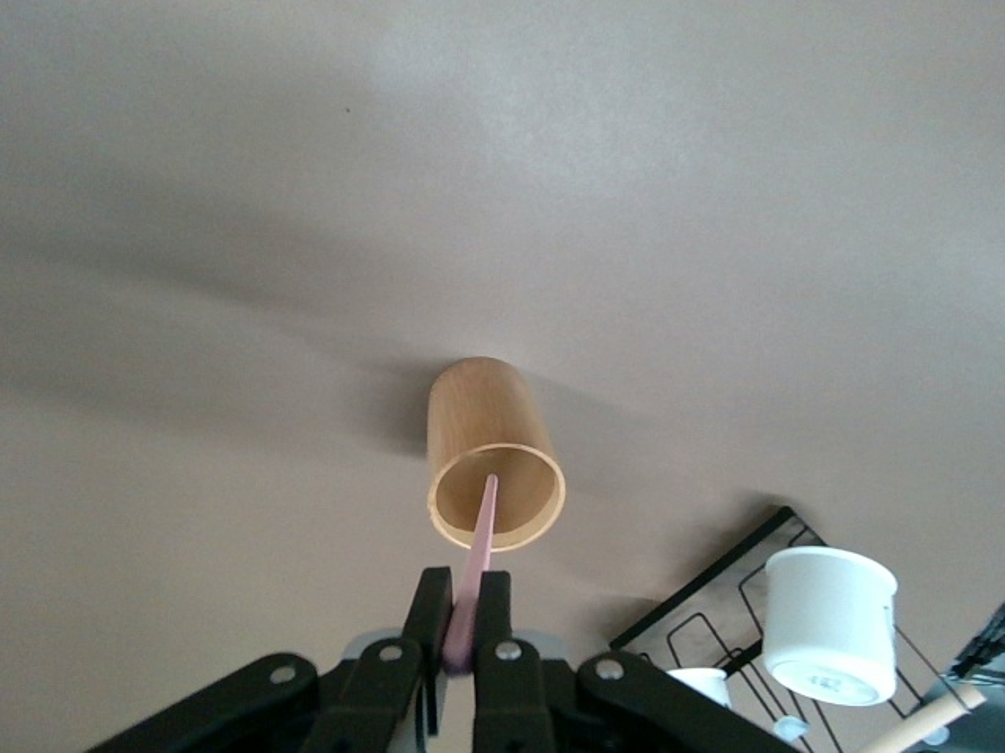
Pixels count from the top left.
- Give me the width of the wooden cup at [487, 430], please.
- 7.9 centimetres
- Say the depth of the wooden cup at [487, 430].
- 35.8 centimetres
